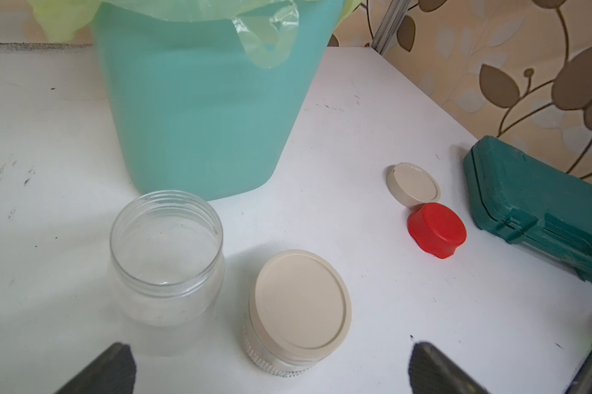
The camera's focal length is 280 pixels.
Query: left or right of the jaws: the beige lid
a. left b. right
Result: b. right
Query: From the fingertips, how far forward (along the gripper axis) is the beige lid?
a. 1.5 inches b. 3.8 inches c. 2.4 inches d. 6.1 inches
Result: b. 3.8 inches
